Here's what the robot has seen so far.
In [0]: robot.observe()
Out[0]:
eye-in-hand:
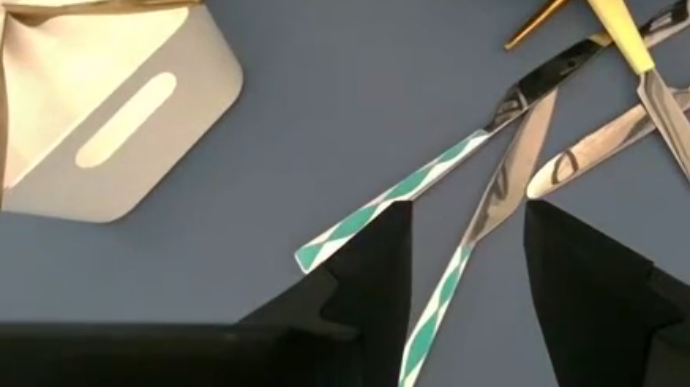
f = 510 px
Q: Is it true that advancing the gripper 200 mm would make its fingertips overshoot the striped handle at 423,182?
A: Yes.
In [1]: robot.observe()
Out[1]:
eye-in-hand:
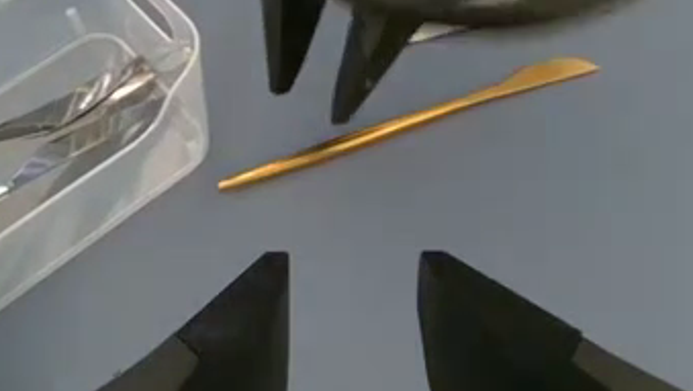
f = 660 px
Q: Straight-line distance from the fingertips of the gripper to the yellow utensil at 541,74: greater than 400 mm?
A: No.
